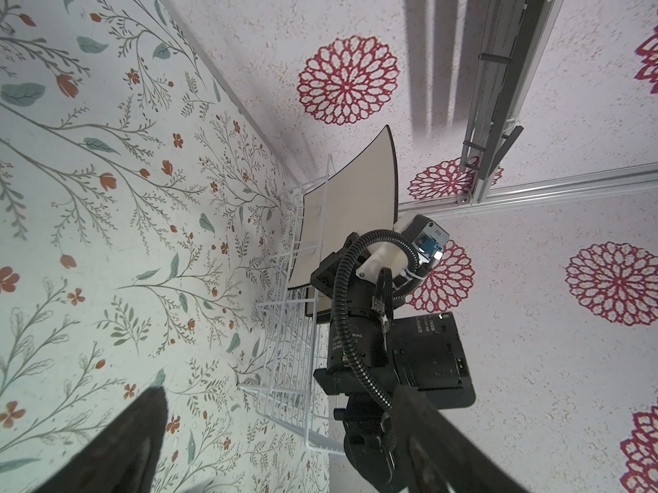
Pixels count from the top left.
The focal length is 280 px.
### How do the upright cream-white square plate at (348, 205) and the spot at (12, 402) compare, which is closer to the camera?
spot at (12, 402)

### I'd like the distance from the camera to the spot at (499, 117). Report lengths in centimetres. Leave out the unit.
39.7

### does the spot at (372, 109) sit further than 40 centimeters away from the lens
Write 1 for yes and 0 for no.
1

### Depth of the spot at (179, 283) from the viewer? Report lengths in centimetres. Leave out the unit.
28.7

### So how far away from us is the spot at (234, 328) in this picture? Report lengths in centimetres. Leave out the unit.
37.3

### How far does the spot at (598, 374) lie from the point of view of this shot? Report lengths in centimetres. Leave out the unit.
69.1

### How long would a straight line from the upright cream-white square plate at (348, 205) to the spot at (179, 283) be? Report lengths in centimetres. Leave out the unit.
28.2

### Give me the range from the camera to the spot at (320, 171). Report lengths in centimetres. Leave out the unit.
72.0

